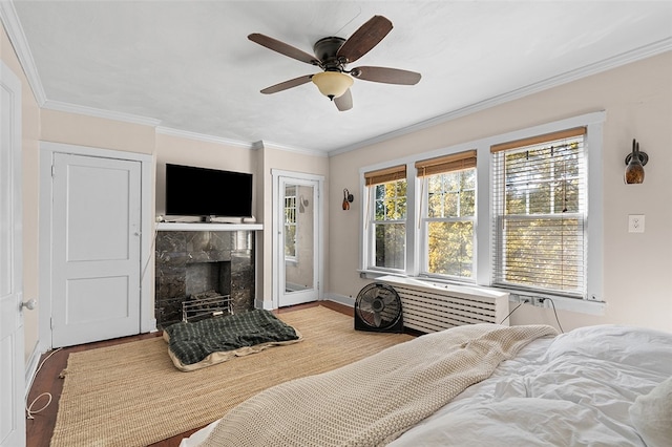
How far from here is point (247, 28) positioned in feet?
6.71

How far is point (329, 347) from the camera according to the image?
3.26 meters

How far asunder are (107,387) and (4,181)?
5.77 ft

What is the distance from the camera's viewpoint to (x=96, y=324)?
3426mm

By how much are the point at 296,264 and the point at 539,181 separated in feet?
11.4

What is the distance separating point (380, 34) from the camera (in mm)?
1731

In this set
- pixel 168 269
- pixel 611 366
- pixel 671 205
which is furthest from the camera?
pixel 168 269

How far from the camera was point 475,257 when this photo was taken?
3406 mm

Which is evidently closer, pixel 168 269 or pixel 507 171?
pixel 507 171

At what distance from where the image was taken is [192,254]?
4.17 metres

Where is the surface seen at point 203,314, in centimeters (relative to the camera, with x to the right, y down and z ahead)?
(-177, 121, 426)

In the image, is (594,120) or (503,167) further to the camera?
(503,167)

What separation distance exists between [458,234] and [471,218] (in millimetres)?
271

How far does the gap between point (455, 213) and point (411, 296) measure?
3.54ft

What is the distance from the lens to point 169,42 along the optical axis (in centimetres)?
219

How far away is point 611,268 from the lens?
8.13 feet

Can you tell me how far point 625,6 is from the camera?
1.86m

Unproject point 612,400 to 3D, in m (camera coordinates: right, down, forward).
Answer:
(0.86, 0.55, 0.99)

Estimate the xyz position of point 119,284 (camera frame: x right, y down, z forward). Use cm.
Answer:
(-242, 68, 356)

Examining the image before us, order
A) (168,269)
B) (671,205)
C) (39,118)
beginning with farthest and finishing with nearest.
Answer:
1. (168,269)
2. (39,118)
3. (671,205)

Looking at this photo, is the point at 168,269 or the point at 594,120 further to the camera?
the point at 168,269

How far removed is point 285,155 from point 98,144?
2.33 m

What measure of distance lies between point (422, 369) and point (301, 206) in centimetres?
410
